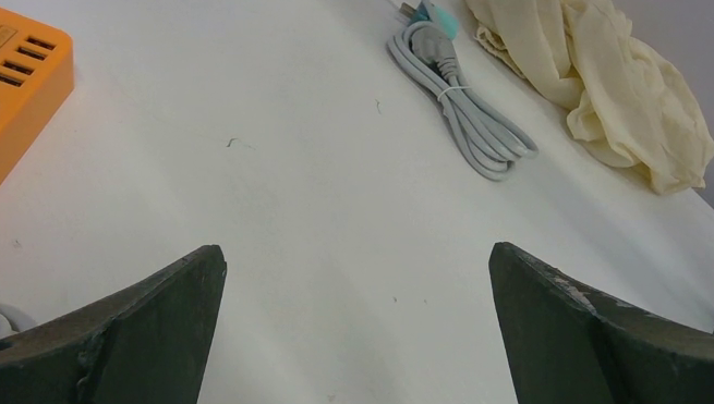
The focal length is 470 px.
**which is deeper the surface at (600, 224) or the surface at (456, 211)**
the surface at (600, 224)

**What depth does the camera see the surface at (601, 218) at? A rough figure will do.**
0.43 meters

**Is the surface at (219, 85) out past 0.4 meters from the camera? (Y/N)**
N

